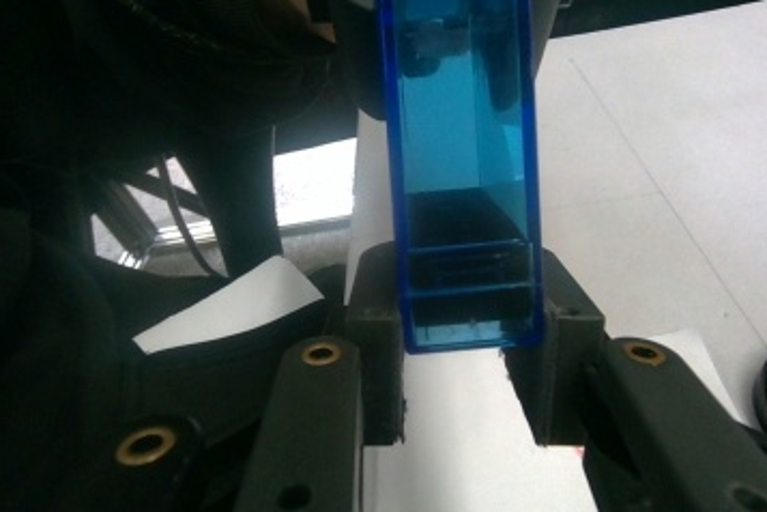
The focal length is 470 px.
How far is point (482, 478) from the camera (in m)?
0.190
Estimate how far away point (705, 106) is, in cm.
34.1
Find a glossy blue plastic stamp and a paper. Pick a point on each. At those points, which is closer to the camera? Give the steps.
Glossy blue plastic stamp: at (452, 151), depth ≈ 8.2 cm
Paper: at (271, 291), depth ≈ 31.3 cm
Depths: 8.2 < 31.3
Answer: glossy blue plastic stamp
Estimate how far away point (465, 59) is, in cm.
8.0
